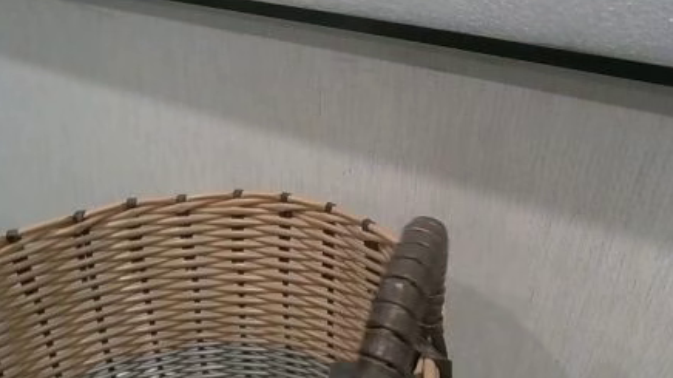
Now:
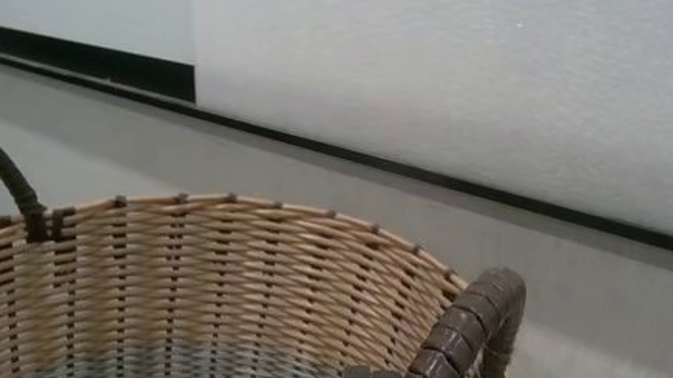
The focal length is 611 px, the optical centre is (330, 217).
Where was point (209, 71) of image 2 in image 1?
out of view
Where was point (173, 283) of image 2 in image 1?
moved
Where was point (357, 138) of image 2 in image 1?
out of view
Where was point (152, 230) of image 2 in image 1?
moved
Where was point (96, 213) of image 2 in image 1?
moved
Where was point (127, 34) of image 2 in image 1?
out of view
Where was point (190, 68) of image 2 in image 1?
out of view
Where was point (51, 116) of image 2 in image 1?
out of view
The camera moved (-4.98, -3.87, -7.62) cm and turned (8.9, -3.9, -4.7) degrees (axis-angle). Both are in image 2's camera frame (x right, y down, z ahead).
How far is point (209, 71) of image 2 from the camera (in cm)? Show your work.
In image 1: out of view, so can't triangulate
Depth ~ 70.2 cm
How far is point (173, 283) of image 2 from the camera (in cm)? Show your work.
In image 1: it moved, so can't triangulate
Depth ~ 42.9 cm
